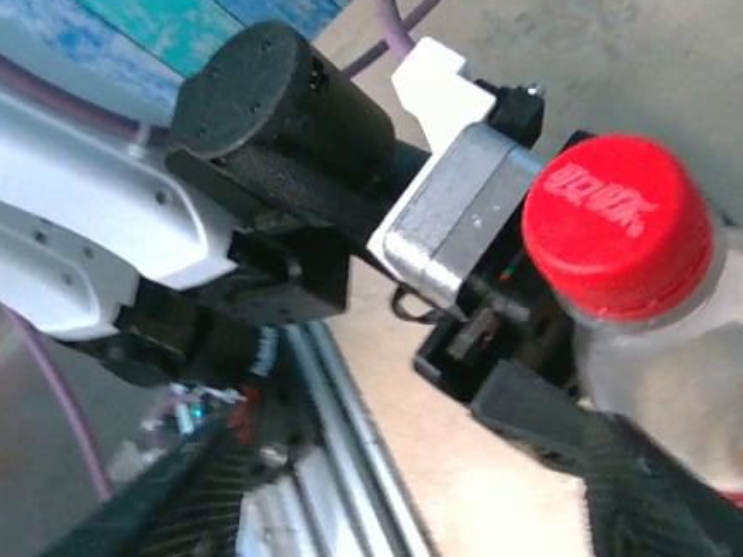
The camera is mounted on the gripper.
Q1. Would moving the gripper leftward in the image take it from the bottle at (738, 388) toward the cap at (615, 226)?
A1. yes

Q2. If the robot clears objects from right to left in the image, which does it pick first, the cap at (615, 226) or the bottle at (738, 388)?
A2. the bottle

